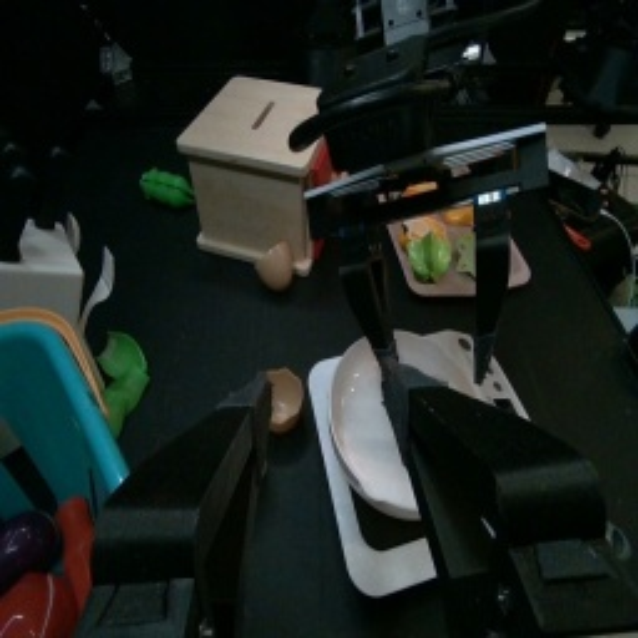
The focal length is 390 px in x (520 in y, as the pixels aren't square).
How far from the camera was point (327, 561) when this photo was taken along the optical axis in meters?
0.297

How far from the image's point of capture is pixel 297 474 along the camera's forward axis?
1.102 ft

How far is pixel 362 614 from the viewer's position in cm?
27.7

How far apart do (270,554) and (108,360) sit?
227mm

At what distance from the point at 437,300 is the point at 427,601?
0.263m

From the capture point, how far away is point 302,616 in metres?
0.277

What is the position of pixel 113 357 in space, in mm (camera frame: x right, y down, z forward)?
(-211, 27, 397)

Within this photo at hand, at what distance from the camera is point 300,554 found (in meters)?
0.301

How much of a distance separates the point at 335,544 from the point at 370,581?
0.133ft

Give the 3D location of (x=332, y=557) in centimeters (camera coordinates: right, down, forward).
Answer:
(1.0, 13.6, 30.0)

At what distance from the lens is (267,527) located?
31.2cm

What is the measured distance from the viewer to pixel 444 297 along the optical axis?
0.470 meters

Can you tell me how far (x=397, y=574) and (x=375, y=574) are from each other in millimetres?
16

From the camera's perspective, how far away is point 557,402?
0.387 meters

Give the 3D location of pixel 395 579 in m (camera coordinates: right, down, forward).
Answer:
(0.053, 0.137, 0.274)

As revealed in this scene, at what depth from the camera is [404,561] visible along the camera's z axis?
0.281 meters
